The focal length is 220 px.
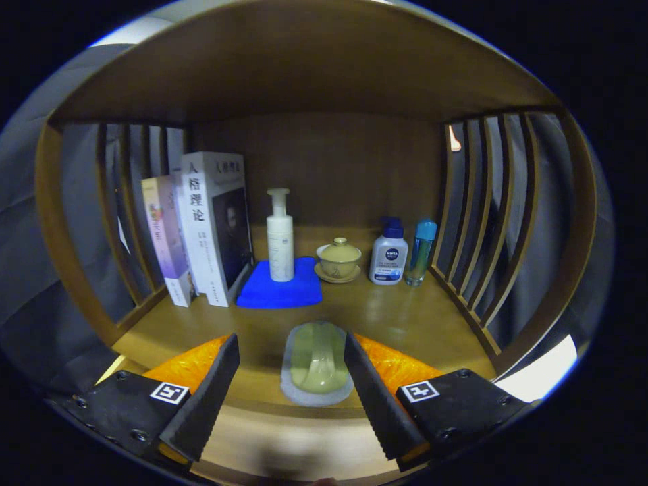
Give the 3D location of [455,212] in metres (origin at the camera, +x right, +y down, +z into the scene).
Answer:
(0.261, -0.069, 0.375)

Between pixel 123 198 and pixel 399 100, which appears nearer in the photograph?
pixel 123 198

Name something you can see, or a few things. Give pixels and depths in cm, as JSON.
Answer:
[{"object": "white pump bottle", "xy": [280, 237], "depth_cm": 34.8}, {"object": "blue bottle", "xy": [422, 250], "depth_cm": 36.6}, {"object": "light tray", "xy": [317, 365], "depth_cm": 16.8}, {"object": "folded blue cloth", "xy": [280, 291], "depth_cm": 33.3}, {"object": "wooden countertop", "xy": [398, 317], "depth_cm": 30.7}, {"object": "lidded cup", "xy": [338, 259], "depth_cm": 37.3}]

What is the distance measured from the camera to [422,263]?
37.4cm

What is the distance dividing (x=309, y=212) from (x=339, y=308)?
0.222 m

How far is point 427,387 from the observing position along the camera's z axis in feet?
0.208

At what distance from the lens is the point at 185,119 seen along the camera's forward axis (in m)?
0.286

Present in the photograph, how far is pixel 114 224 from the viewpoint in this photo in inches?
7.99

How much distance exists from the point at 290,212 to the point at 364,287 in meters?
0.221

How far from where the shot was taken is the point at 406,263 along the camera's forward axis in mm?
403

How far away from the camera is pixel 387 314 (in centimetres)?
31.7

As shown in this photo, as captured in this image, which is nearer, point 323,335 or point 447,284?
point 323,335

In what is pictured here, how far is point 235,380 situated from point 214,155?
327 millimetres

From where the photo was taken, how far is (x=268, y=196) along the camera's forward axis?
0.423 meters

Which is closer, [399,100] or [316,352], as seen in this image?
[316,352]

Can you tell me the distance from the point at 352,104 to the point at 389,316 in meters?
0.405

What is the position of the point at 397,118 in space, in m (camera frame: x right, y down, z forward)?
(0.157, -0.284, 0.358)

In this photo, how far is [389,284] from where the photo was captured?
1.297 feet
